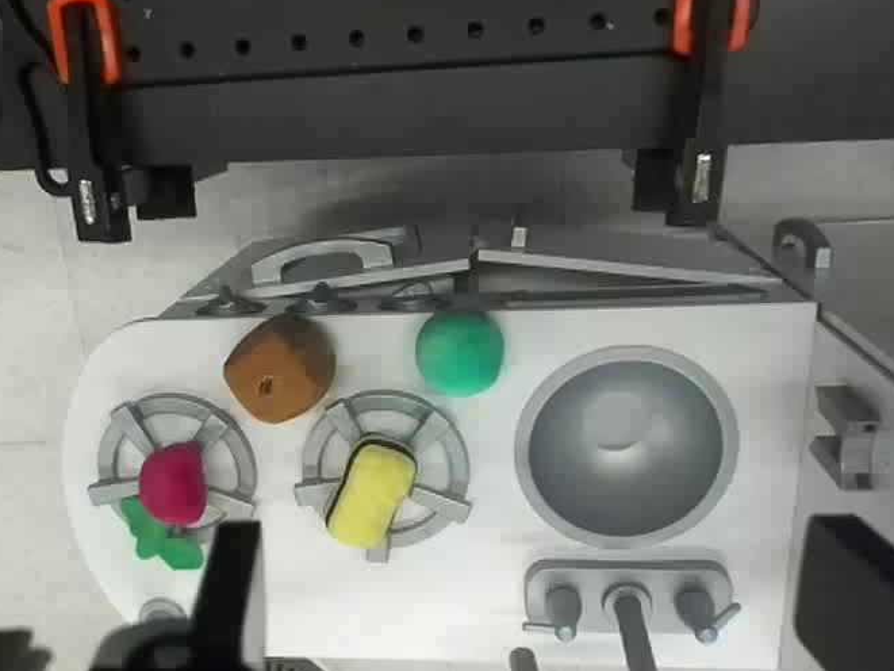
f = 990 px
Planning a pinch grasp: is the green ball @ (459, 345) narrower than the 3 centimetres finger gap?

nope

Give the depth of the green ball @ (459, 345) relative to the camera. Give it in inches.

27.8 inches

